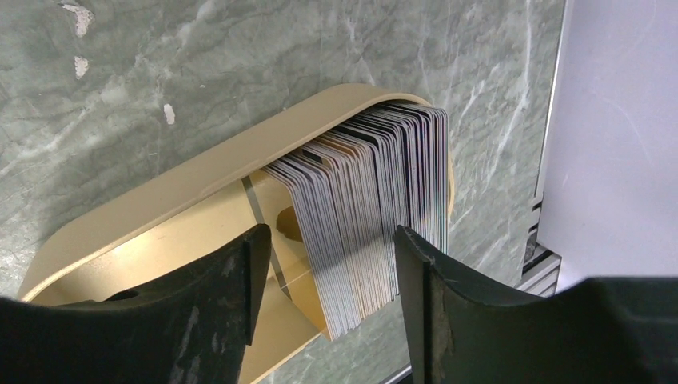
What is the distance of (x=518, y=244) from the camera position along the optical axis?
0.34m

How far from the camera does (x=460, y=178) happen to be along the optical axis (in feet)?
0.83

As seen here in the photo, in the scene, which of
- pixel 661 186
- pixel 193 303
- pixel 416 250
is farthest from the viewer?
pixel 661 186

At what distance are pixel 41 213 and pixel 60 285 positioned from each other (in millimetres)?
32

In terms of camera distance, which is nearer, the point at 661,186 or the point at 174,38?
the point at 174,38

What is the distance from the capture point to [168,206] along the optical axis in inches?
4.56

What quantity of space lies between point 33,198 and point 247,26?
0.346ft

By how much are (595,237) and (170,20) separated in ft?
1.36

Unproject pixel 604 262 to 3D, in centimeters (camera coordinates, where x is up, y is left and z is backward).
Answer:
(-7.5, -27.2, -36.0)

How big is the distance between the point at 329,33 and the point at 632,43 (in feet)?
0.81

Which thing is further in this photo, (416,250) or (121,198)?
(121,198)

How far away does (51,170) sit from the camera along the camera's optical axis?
0.422ft

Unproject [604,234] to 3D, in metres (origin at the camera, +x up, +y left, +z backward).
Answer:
(-0.045, -0.262, -0.347)

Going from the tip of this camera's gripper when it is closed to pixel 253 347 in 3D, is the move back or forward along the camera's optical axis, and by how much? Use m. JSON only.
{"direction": "forward", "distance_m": 0.029}

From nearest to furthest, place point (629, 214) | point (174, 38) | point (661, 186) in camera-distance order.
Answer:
point (174, 38) → point (661, 186) → point (629, 214)

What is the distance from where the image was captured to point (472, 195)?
27.1cm

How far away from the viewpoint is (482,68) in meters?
0.22

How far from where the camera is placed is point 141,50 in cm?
12.8

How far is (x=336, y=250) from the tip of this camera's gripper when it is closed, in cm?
1.4

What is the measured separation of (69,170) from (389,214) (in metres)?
0.13

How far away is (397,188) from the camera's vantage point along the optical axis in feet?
0.46

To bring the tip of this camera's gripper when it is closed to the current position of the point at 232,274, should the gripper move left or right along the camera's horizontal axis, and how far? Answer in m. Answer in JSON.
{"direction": "left", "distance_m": 0.027}

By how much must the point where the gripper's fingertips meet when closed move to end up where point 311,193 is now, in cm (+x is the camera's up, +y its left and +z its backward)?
(1.8, 0.6, 2.9)

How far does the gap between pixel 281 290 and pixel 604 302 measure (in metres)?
0.18

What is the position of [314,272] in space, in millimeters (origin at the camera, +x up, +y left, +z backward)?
(-32, 12, -135)

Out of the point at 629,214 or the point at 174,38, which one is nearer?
the point at 174,38

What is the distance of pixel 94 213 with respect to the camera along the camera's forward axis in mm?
130
